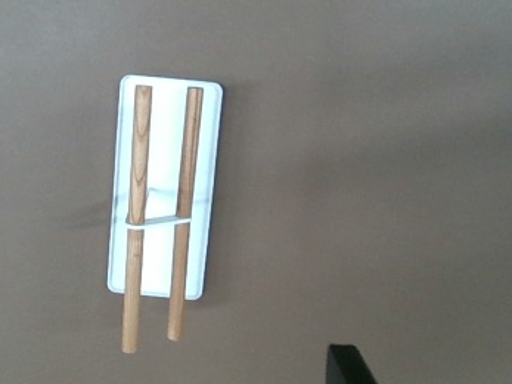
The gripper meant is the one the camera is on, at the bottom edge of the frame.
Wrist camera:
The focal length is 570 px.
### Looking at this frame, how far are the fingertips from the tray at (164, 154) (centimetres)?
42.1

